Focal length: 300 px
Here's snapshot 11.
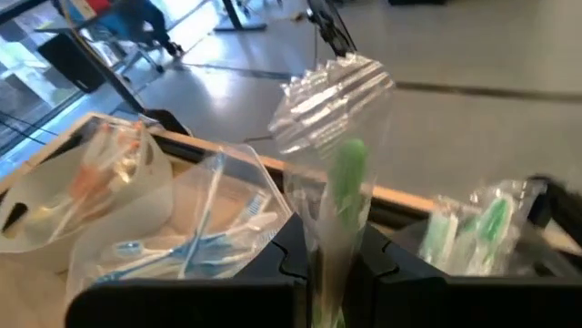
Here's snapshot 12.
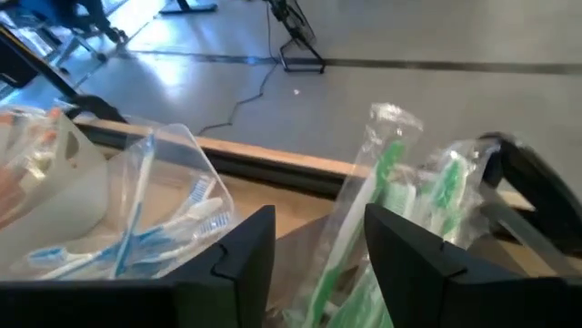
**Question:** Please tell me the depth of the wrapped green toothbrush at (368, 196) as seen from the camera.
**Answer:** 0.16 m

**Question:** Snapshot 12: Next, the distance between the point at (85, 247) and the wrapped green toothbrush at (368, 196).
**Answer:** 0.25 m

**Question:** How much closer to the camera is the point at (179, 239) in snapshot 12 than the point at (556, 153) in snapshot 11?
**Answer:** 0.95 m

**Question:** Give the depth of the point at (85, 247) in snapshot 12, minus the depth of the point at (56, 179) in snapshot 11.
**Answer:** -0.15 m

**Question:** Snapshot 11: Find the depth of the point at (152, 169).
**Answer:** 0.37 m

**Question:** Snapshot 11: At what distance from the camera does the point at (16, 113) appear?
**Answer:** 2.70 m

